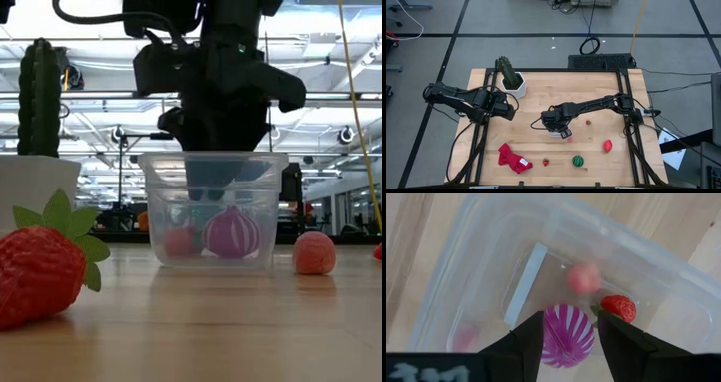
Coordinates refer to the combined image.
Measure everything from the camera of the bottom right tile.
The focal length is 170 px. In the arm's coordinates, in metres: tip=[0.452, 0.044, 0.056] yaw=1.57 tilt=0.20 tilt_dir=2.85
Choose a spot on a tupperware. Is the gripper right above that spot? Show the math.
Tupperware: at (480, 261)
Spot straight below the gripper: (565, 306)
Offset right in the image ≈ -0.075 m
Offset up in the image ≈ 0.035 m
Image right, in the arm's axes = (cos(yaw), sin(yaw)) = (cos(1.57), sin(1.57)) = (0.001, 1.000)
Image up, in the arm's axes = (-sin(yaw), cos(yaw)) = (-1.000, 0.001)
Move = offset right × image right + offset up × image up = -0.075 × (0.001, 1.000) + 0.035 × (-1.000, 0.001) = (-0.035, -0.075) m
Goal = tip + move = (0.452, 0.044) + (-0.035, -0.075) = (0.417, -0.031) m
Distance to move = √((-0.035)² + (-0.075)²) = 0.083 m
Lined up (within 0.02 m)? 0.083 ≥ 0.02, so no
